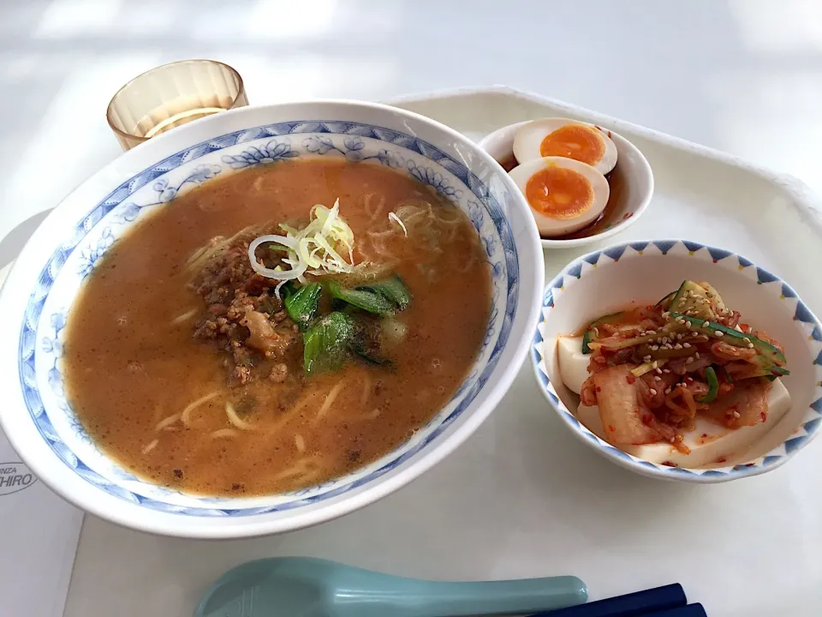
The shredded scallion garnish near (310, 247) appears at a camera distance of 34 centimetres.
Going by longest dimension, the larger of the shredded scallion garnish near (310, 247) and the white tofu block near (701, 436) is the white tofu block.
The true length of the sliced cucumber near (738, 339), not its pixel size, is 5 centimetres.
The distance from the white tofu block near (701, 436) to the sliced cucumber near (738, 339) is 4 centimetres.
